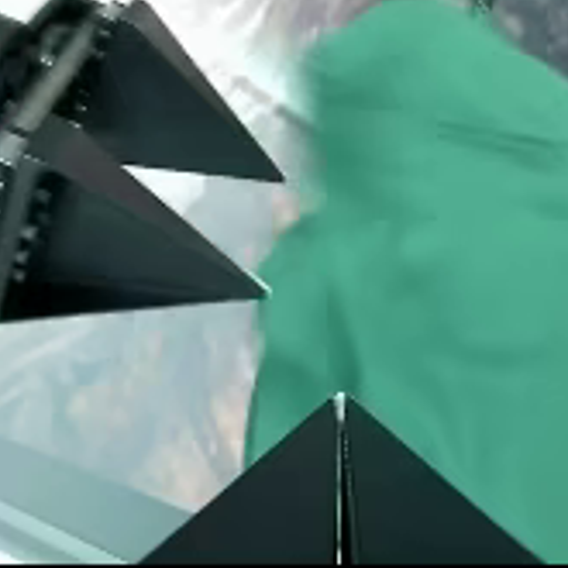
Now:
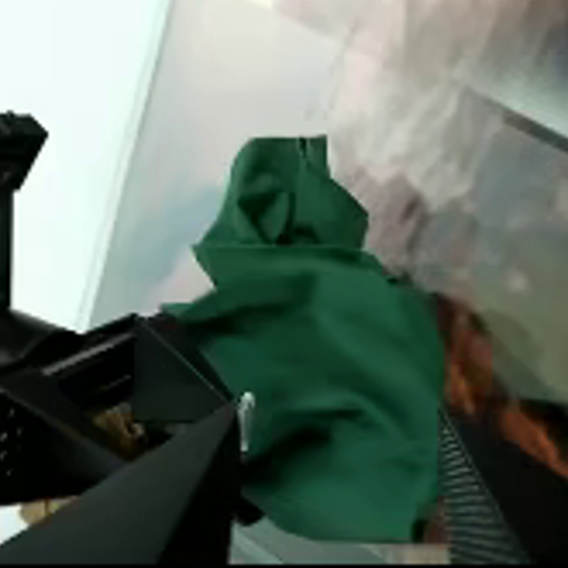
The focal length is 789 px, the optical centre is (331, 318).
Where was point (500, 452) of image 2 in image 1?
on the gripper
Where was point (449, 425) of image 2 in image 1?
on the gripper
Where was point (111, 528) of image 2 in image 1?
on the gripper
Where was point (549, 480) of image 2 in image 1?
on the gripper
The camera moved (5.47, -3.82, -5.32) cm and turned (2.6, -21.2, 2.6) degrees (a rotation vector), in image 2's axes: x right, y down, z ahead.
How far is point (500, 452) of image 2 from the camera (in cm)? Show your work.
Match in image 1: it moves with the camera, so can't triangulate
Estimated depth ≈ 13.9 cm
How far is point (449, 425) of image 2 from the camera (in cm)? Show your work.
Match in image 1: it moves with the camera, so can't triangulate
Estimated depth ≈ 15.4 cm
